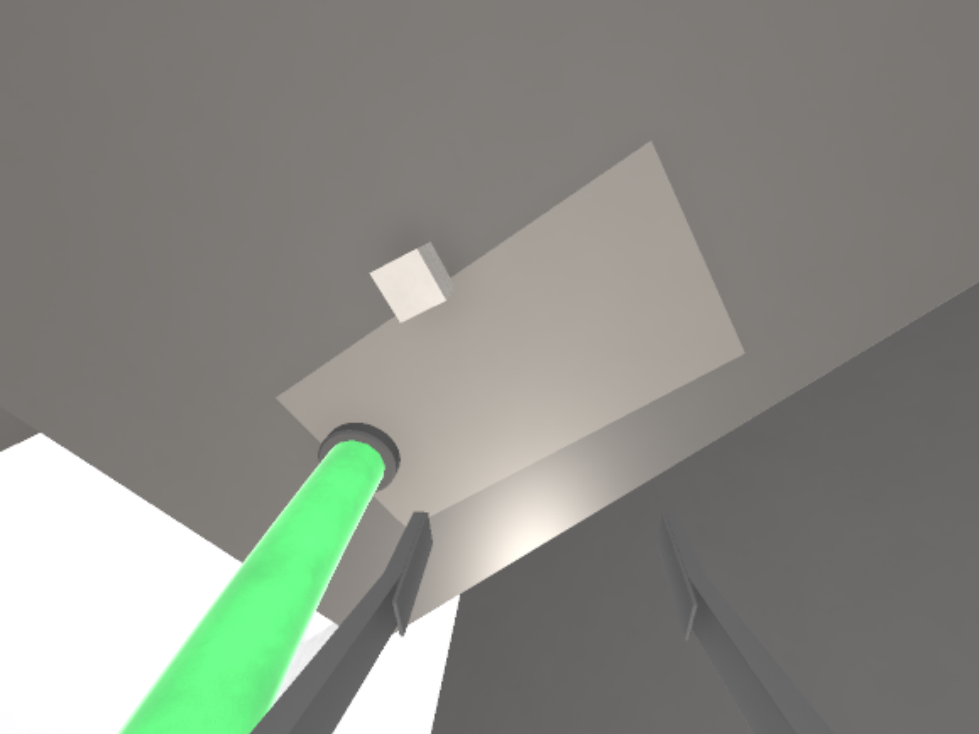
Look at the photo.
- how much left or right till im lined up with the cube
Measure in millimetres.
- 115 millimetres to the left
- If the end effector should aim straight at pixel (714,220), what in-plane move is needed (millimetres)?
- 156 millimetres to the right; 84 millimetres up
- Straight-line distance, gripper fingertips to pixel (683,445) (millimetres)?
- about 387 millimetres
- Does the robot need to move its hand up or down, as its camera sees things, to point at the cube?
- up
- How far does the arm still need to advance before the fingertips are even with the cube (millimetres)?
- about 261 millimetres
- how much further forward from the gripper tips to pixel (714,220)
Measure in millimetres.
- about 313 millimetres
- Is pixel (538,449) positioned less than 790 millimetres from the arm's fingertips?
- yes
